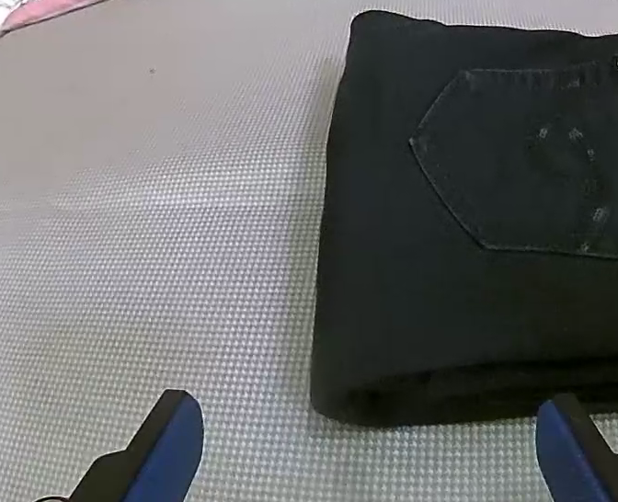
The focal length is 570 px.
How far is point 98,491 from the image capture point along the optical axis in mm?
80

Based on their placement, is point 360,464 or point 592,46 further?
point 592,46

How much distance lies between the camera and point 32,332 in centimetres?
25.2

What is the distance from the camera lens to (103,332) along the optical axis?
9.74 inches

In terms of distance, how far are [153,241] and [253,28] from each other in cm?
21.1

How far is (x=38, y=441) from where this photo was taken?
0.215 meters

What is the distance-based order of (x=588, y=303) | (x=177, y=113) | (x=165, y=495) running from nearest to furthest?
1. (x=165, y=495)
2. (x=588, y=303)
3. (x=177, y=113)

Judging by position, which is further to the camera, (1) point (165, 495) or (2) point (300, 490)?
(2) point (300, 490)

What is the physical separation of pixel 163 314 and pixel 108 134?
15.8 cm

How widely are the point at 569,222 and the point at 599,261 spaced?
0.021 metres

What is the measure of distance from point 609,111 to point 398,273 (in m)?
0.136

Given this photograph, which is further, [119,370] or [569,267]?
[119,370]

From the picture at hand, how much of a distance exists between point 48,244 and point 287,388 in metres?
0.166

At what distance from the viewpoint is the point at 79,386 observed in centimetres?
23.0

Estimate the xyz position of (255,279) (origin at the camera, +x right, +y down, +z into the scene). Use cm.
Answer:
(-2.4, 1.3, 25.3)

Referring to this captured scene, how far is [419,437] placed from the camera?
0.631 ft

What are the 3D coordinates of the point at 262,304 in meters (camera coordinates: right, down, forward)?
(-0.020, 0.023, 0.244)

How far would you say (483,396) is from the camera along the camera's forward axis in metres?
0.181

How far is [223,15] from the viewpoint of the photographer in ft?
1.409

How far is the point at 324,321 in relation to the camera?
7.66 inches

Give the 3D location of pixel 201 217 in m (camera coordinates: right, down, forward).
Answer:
(-0.055, -0.017, 0.285)

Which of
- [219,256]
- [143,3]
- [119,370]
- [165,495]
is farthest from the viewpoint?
[143,3]

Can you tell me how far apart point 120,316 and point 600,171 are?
225 millimetres
